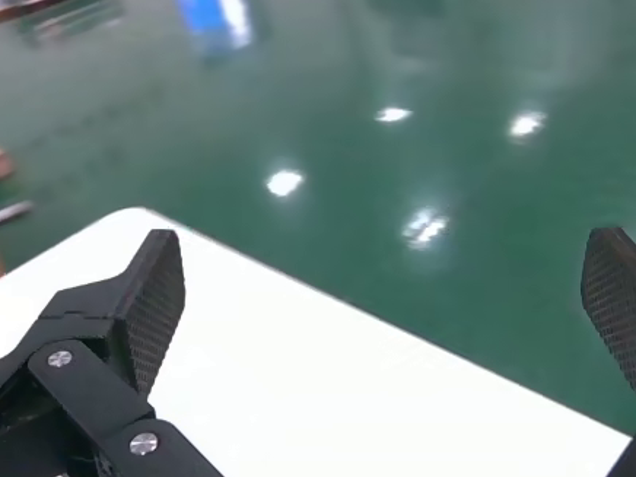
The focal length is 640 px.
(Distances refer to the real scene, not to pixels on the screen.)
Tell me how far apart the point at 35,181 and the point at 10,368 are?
11.462ft

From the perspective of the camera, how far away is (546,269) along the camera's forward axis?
73.86 inches

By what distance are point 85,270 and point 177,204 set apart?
1880 millimetres

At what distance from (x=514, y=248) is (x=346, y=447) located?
156.4 centimetres

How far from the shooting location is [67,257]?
92.9 centimetres

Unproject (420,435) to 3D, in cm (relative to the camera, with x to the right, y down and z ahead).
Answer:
(8.6, 16.4, 53.4)

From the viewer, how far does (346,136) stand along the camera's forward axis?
285.0 cm

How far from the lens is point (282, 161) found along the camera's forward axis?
9.270ft

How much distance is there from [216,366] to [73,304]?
1.851 feet

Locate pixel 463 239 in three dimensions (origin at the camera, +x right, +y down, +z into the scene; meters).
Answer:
(0.480, 0.004, 2.082)

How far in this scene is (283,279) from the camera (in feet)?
2.476

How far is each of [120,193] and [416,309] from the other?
1.643 m

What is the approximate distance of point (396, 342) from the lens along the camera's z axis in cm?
62.3

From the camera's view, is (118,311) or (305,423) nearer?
(118,311)

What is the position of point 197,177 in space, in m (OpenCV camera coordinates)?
(-0.541, -0.279, 2.902)

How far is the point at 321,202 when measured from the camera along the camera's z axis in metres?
2.483

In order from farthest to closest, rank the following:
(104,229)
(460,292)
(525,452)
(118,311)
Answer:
(460,292) > (104,229) > (525,452) > (118,311)

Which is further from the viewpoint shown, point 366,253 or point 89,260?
point 366,253

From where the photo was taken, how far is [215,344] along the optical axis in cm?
69.6

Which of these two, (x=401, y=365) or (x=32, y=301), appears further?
(x=32, y=301)

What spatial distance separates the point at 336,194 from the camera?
2.495 m

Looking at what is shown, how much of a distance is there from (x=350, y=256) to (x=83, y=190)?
153.5 centimetres

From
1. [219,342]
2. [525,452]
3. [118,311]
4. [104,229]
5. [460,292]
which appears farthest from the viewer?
[460,292]
